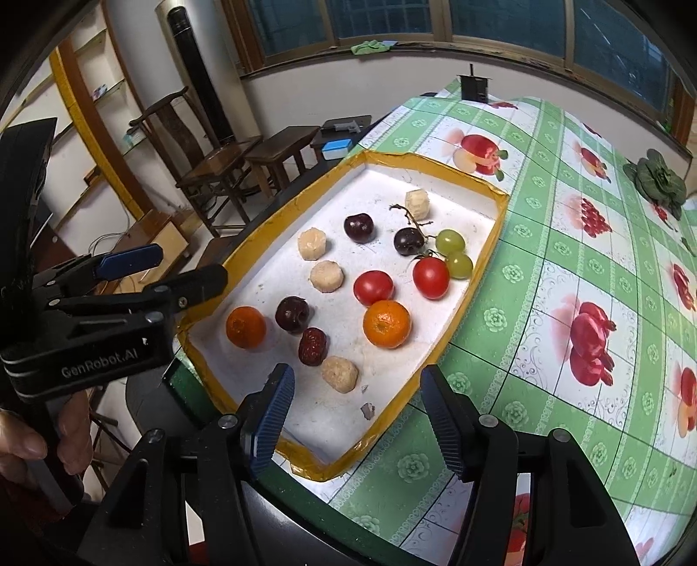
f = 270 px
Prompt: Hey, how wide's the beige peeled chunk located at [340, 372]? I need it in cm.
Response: 3

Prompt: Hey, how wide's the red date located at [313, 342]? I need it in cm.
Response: 2

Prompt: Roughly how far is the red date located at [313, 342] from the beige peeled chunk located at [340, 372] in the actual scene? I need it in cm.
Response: 3

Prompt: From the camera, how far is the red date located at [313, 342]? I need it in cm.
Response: 20

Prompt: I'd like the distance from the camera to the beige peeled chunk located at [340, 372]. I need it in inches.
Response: 7

